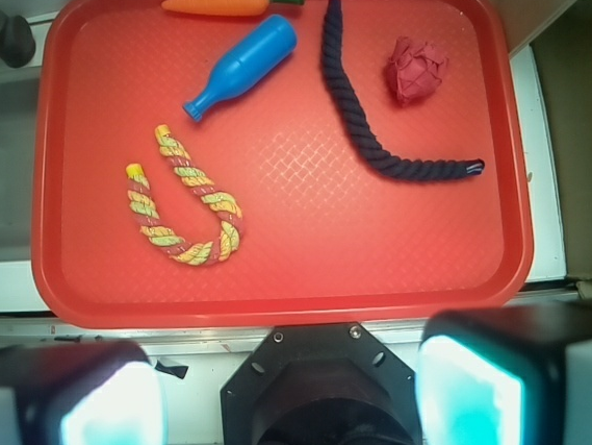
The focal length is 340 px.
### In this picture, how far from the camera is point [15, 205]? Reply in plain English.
I'd estimate 296 millimeters.

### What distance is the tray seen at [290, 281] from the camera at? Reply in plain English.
That's 285 millimeters.

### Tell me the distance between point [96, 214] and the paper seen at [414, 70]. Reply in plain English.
Around 296 millimeters, point to point.

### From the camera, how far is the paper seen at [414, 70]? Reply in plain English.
Looks like 285 millimeters.

